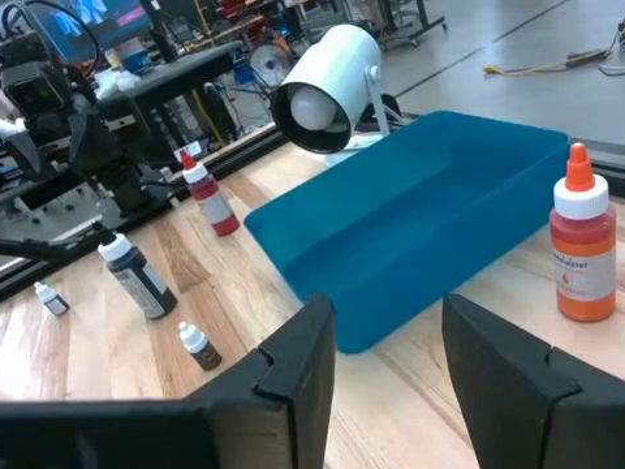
farther object (the surface at column 137, row 448 | the surface at column 117, row 130): The surface at column 117, row 130
depth of the surface at column 219, row 388: 6.1 cm
farthest of the surface at column 268, row 153 and the surface at column 227, row 239: The surface at column 268, row 153
camera-to-surface at column 119, row 188 distance: 69.7 cm
